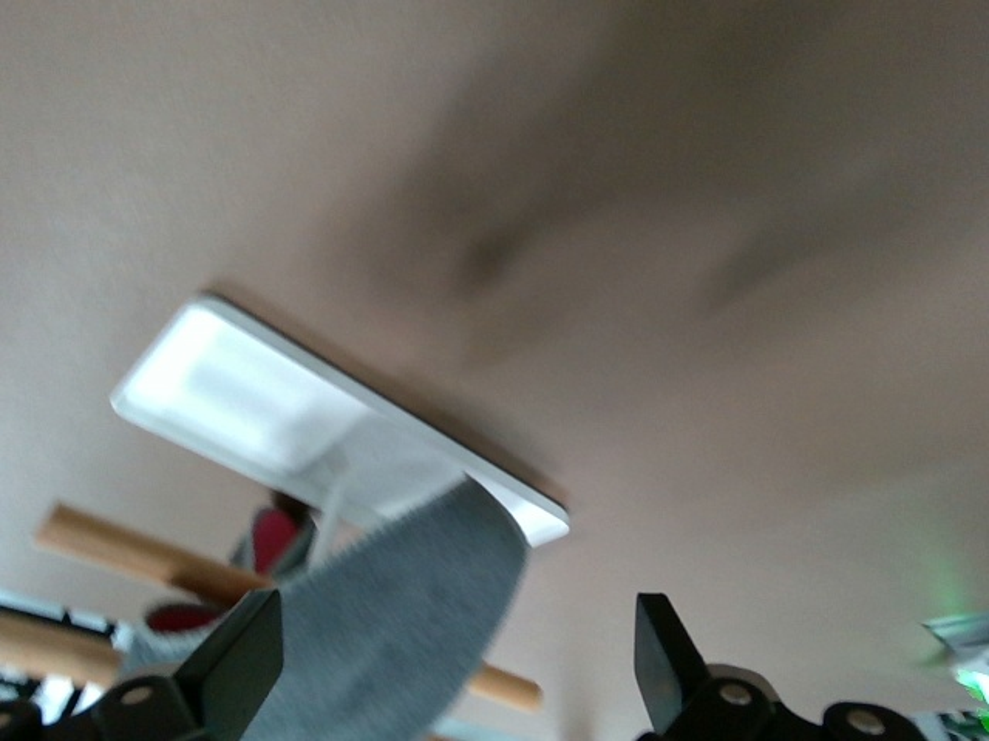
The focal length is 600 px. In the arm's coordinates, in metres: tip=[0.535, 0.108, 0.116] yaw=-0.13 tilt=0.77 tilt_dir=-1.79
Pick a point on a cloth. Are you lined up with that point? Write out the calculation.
Cloth: at (411, 596)
Where the gripper would land if lowered straight down: (496, 299)
Gap right in the picture ~ -0.030 m
Gap up in the picture ~ -0.087 m
Picture right, in the arm's axes = (cos(yaw), sin(yaw)) = (cos(-0.13), sin(-0.13)) = (0.992, -0.130)
Picture up, in the arm's axes = (-sin(yaw), cos(yaw)) = (0.130, 0.992)
Move = gap right * picture right + gap up * picture up = -0.030 * (0.992, -0.130) + (-0.087) * (0.130, 0.992) = (-0.041, -0.082) m
New position = tip + move = (0.535, 0.108) + (-0.041, -0.082) = (0.494, 0.026) m
Length of the move = sqrt((-0.041)**2 + (-0.082)**2) = 0.092 m
Lined up (within 0.02 m)? 0.092 >= 0.02, so no
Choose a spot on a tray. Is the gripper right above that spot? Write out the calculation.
Tray: at (234, 395)
Where the gripper would land if lowered straight down: (496, 299)
Gap right in the picture ~ -0.132 m
Gap up in the picture ~ -0.067 m
Picture right, in the arm's axes = (cos(yaw), sin(yaw)) = (cos(-0.13), sin(-0.13)) = (0.992, -0.130)
Picture up, in the arm's axes = (-sin(yaw), cos(yaw)) = (0.130, 0.992)
Move = gap right * picture right + gap up * picture up = -0.132 * (0.992, -0.130) + (-0.067) * (0.130, 0.992) = (-0.140, -0.049) m
New position = tip + move = (0.535, 0.108) + (-0.140, -0.049) = (0.395, 0.059) m
Length of the move = sqrt((-0.140)**2 + (-0.049)**2) = 0.148 m
Lined up (within 0.02 m)? 0.148 >= 0.02, so no
